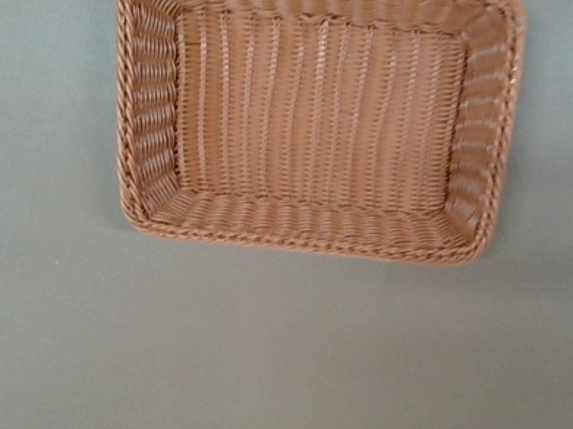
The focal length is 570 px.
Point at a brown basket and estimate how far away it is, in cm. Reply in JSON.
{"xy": [314, 107], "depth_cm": 54.9}
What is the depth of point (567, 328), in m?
0.62
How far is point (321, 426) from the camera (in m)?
0.65
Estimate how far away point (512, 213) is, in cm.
58.2
